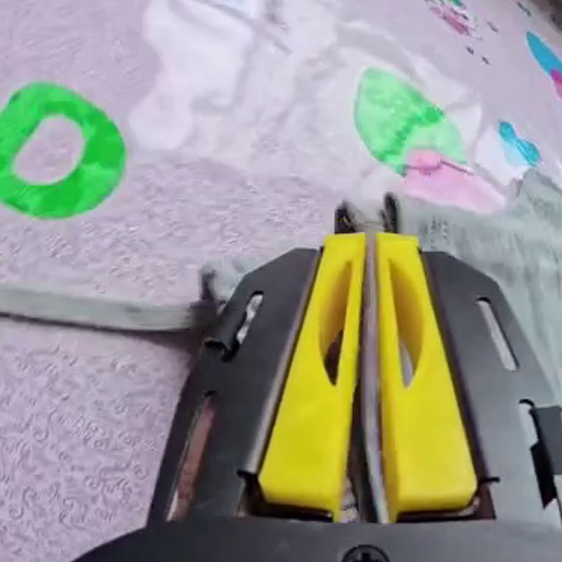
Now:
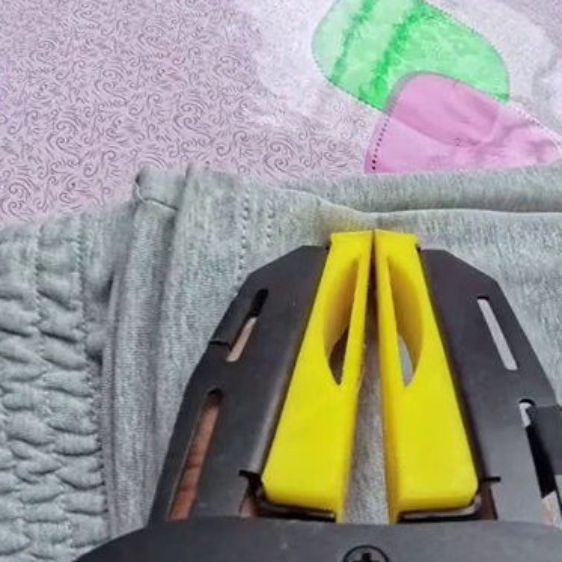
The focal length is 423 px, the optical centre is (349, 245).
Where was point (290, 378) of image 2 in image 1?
moved
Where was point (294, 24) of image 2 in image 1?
[337, 106]
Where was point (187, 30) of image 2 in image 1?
[268, 104]
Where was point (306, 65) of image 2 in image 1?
[351, 141]
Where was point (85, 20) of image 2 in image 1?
[183, 81]
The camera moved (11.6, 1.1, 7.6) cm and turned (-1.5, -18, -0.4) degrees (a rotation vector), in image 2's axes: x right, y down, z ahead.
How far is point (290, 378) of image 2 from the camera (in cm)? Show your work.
In image 1: it moved, so can't triangulate
Estimated depth ≈ 8.0 cm
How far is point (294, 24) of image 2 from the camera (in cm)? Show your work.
In image 1: (337, 106)
Lens distortion: too large to triangulate
Estimated depth ≈ 21.4 cm
